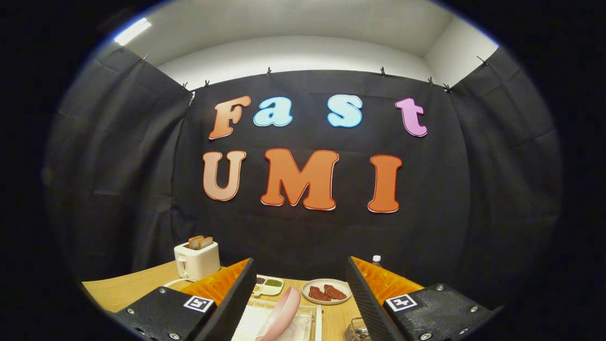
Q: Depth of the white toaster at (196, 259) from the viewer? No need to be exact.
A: About 45 centimeters
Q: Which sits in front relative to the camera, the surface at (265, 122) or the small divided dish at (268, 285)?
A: The small divided dish at (268, 285)
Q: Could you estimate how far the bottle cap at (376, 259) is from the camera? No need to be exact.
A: About 50 centimeters
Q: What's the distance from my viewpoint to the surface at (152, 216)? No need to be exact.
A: About 70 centimeters
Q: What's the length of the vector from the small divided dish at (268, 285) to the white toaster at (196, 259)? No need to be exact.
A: About 28 centimeters
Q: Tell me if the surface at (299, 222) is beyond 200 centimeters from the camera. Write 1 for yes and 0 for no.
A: 0
